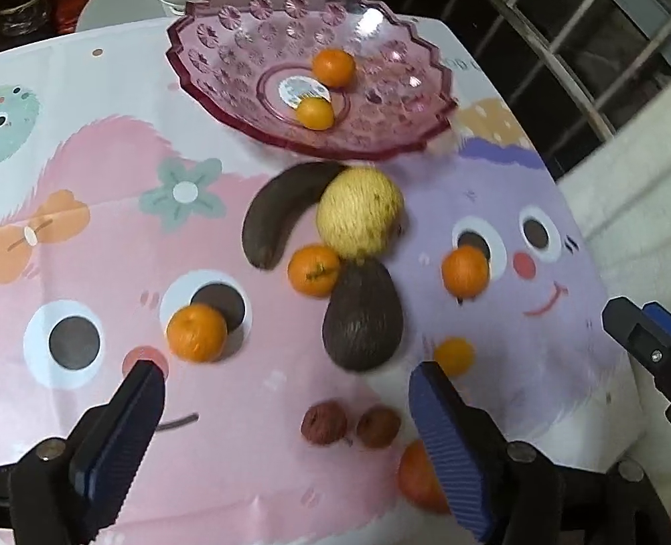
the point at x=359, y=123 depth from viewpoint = 39.2 centimeters
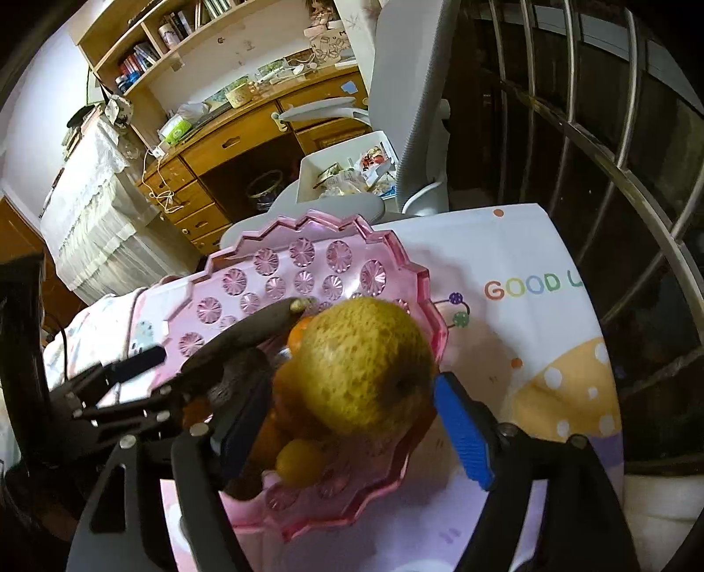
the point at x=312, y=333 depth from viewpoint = 11.6 centimeters
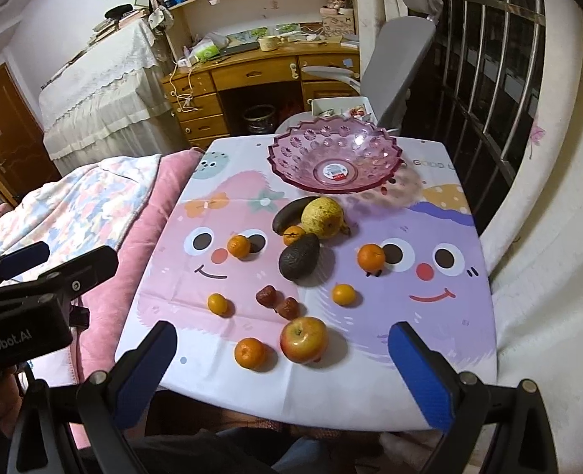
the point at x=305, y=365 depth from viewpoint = 33.0 centimeters
